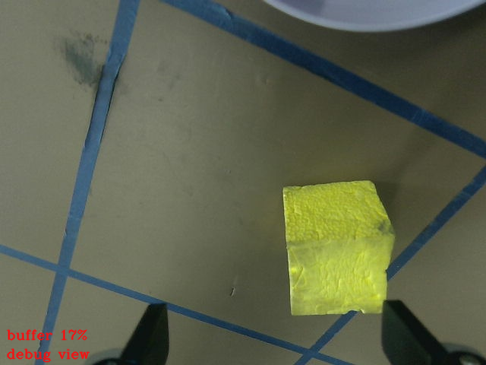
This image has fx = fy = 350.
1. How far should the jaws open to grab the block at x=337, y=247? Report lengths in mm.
54
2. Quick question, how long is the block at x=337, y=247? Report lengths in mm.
77
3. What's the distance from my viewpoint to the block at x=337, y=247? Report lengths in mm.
181
